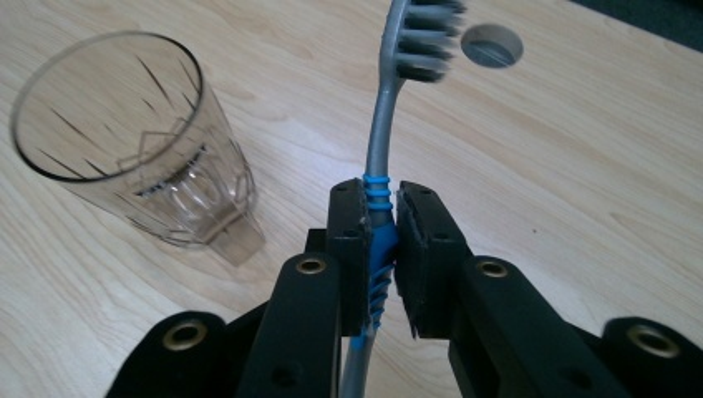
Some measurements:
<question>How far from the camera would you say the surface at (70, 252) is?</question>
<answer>8.9 inches</answer>
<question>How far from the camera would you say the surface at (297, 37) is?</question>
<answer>11.8 inches</answer>
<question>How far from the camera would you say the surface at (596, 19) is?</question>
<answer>11.9 inches</answer>
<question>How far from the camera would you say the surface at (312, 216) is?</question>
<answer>9.1 inches</answer>
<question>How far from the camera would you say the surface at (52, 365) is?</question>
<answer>7.8 inches</answer>
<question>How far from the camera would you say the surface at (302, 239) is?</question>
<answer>8.9 inches</answer>
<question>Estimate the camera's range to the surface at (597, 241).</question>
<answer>8.7 inches</answer>
